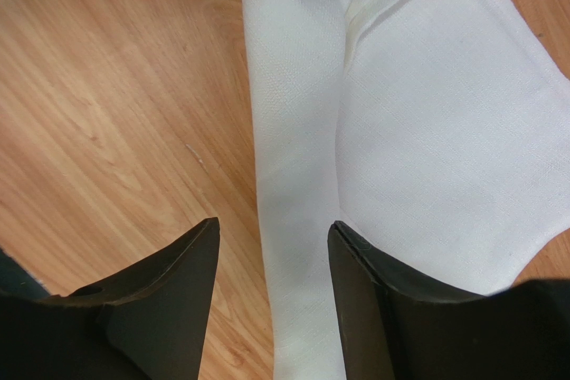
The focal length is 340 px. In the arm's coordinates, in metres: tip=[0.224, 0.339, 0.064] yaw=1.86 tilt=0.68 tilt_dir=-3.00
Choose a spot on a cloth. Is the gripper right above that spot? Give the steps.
Cloth: pixel (433, 140)
Where the gripper would land: (263, 202)
Offset right in the picture ~ 0.099 m
Offset up in the picture ~ 0.034 m
Picture right, in the arm's axes = (cos(yaw), sin(yaw)) = (cos(1.86), sin(1.86)) = (-0.285, 0.958)
Picture up, in the arm's axes = (-sin(yaw), cos(yaw)) = (-0.958, -0.285)
Move = offset right * picture right + offset up * picture up = 0.099 * (-0.285, 0.958) + 0.034 * (-0.958, -0.285) = (-0.061, 0.085) m
Target = tip + move = (0.224, 0.339) + (-0.061, 0.085) = (0.163, 0.424) m
Distance to move = sqrt((-0.061)**2 + 0.085**2) = 0.105 m
Lined up (within 0.02 m)? 0.105 >= 0.02, so no
